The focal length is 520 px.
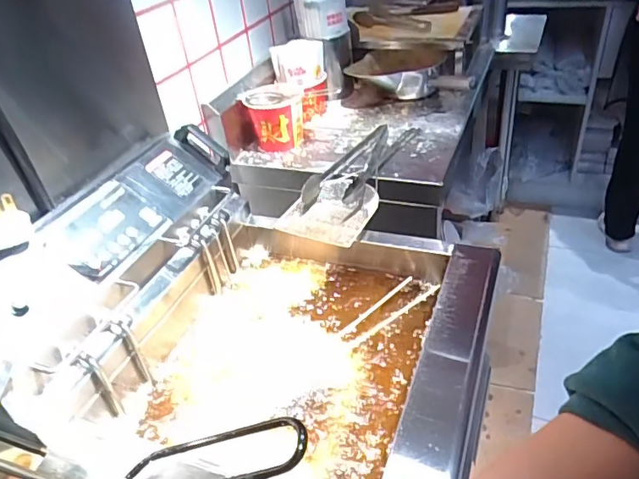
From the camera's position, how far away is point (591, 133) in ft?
6.599

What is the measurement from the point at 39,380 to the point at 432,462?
18.14 inches

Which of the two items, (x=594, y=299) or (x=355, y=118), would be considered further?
(x=594, y=299)

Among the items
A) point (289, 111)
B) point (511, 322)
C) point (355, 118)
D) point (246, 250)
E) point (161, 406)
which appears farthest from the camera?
point (511, 322)

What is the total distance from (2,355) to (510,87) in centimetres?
183.1

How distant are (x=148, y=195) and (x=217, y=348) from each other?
253 millimetres

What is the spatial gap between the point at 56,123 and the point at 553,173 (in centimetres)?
187.4

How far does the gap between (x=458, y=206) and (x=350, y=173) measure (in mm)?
740

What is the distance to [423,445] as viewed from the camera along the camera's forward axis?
577 mm

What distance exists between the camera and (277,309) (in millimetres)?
845

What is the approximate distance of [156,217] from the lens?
779mm

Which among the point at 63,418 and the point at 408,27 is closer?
the point at 63,418

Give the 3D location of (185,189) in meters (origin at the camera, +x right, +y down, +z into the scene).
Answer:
(-0.217, -0.081, 0.847)

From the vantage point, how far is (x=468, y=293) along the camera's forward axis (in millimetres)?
749

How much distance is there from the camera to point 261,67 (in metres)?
1.184

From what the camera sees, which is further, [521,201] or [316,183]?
[521,201]

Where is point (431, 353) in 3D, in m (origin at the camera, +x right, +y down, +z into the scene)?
(0.143, 0.146, 0.655)

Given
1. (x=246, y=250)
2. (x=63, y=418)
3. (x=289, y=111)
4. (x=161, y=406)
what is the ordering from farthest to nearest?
(x=289, y=111) → (x=246, y=250) → (x=161, y=406) → (x=63, y=418)

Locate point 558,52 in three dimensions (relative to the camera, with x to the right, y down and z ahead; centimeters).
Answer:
(87.7, -68.9, 186.0)

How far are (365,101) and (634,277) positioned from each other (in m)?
1.273

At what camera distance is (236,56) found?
1120 mm

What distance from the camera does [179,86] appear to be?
103.2 centimetres

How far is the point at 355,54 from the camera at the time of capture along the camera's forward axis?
1303 millimetres
